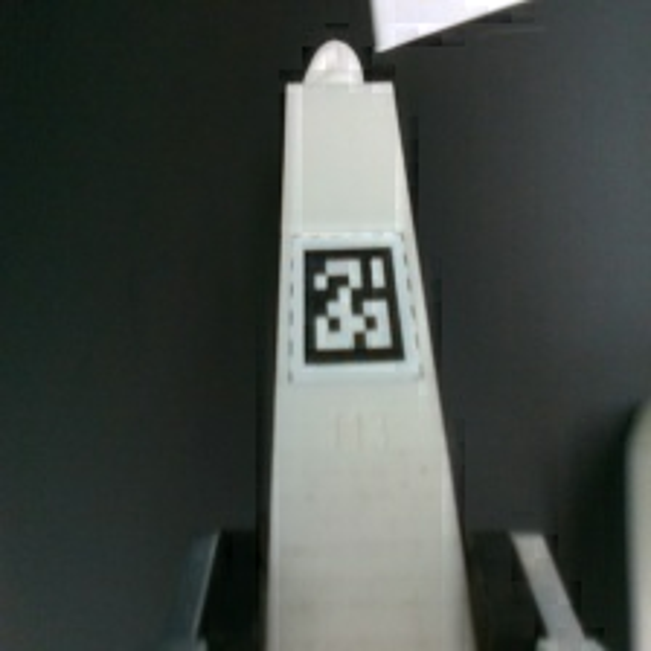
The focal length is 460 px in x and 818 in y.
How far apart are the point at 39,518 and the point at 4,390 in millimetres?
33

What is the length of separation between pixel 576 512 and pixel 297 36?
15.0cm

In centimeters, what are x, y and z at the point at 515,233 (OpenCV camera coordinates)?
(7.2, -1.9, 17.8)

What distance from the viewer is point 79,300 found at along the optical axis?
7.31 inches

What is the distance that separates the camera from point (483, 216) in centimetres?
18.0

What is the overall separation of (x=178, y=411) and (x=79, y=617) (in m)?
0.057

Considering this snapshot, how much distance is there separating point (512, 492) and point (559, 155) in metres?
0.076

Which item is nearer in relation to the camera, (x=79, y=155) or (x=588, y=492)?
(x=588, y=492)

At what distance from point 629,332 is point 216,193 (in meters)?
0.162

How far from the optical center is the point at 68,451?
0.181 meters

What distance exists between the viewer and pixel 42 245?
0.188 metres

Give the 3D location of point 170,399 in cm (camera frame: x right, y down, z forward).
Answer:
(-6.3, 1.8, 18.0)

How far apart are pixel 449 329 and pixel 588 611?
0.246 ft

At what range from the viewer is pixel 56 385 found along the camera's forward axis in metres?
0.183

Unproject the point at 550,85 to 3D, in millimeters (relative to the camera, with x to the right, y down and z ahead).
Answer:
(87, -52, 182)

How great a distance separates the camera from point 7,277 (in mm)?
188

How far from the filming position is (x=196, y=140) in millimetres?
189

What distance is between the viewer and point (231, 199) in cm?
18.6

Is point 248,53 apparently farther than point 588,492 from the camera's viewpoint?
Yes

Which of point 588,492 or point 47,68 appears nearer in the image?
point 588,492

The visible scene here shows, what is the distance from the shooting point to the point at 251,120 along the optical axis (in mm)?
188
